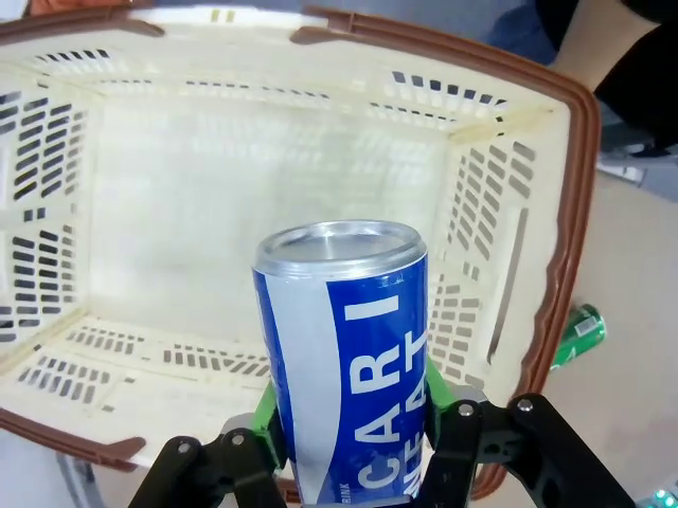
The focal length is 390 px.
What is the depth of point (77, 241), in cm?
32.6
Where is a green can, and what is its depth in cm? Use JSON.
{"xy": [577, 333], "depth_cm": 36.3}
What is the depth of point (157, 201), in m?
0.34
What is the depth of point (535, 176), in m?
0.21
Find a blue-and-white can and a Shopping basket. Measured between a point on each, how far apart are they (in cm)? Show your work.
Blue-and-white can: at (343, 349), depth ≈ 9.4 cm
Shopping basket: at (577, 212), depth ≈ 17.3 cm
Gap across the image ≈ 13.1 cm
Depth gap = 17.3 - 9.4 = 7.9 cm
Straight-line distance = sqrt(gap across the image^2 + depth gap^2) = sqrt(13.1^2 + 7.9^2) = 15.3 cm
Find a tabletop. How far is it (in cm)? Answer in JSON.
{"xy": [636, 307], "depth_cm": 41.8}
